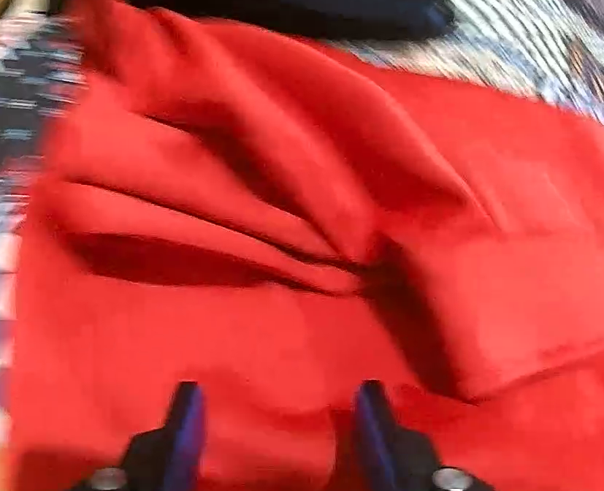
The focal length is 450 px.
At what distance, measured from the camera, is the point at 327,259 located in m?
0.176

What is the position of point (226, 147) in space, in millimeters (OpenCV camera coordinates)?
(-29, -39, 172)

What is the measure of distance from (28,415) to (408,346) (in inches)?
5.21

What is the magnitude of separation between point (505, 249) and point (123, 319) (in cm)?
13.8

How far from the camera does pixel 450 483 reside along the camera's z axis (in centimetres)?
7.4

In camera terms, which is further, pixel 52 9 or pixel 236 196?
pixel 52 9

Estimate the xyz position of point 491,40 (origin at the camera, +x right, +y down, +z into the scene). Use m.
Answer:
(0.160, -0.176, 0.328)

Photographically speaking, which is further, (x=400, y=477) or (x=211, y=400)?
(x=211, y=400)

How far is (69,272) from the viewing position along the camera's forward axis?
0.473 ft

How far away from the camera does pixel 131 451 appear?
3.28 inches

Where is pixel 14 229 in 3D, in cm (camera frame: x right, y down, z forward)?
(-11.3, -0.9, 15.0)

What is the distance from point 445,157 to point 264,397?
114mm

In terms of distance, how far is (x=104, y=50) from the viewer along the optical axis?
17.4 centimetres

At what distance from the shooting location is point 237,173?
0.172 meters

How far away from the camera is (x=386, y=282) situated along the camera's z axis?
0.583 feet

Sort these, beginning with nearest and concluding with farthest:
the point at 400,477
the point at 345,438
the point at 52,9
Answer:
the point at 400,477
the point at 345,438
the point at 52,9

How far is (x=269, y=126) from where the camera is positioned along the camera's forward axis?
6.55 inches

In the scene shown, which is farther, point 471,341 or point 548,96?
point 548,96

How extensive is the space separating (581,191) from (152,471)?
0.716ft

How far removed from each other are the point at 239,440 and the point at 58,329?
6.8cm

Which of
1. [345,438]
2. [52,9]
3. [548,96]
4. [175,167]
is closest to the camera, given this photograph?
[345,438]

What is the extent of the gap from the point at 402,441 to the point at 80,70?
20.8 centimetres

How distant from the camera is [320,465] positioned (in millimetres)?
125
